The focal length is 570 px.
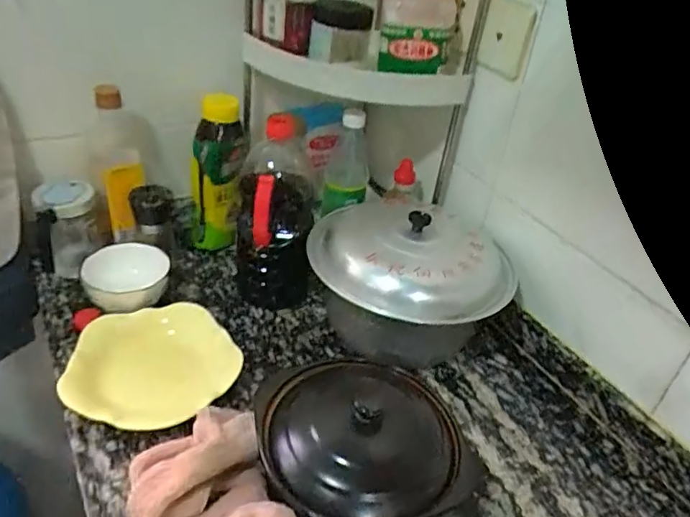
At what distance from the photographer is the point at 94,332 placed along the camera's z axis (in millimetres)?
723

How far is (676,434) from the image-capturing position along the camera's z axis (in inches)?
25.10

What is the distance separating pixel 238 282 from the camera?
856 mm

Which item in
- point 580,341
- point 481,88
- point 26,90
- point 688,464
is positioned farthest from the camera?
point 26,90

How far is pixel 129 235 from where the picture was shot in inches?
33.54

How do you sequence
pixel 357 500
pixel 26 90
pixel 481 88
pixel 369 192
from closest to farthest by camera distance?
pixel 357 500 < pixel 481 88 < pixel 369 192 < pixel 26 90

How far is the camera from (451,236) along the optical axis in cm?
73.9

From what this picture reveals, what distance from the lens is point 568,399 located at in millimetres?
748

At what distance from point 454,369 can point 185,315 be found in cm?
36.6

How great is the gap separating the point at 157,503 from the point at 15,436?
721 mm

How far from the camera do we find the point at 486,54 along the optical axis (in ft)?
2.530

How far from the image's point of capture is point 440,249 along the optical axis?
2.331 ft

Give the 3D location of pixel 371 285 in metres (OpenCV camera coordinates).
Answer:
(0.033, 0.034, 0.716)

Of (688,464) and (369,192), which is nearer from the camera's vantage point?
(688,464)

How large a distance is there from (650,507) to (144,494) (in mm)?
529

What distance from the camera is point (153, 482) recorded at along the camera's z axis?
0.498 m

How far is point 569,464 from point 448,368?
0.185 meters

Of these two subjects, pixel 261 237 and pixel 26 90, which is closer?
pixel 261 237

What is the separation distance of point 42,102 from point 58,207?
1.362 ft

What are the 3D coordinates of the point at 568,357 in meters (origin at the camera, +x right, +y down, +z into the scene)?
(0.292, 0.130, 0.748)

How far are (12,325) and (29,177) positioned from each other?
220mm

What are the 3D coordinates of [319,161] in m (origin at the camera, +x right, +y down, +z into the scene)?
(-0.044, -0.166, 0.986)

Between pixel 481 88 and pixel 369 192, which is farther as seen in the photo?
pixel 369 192
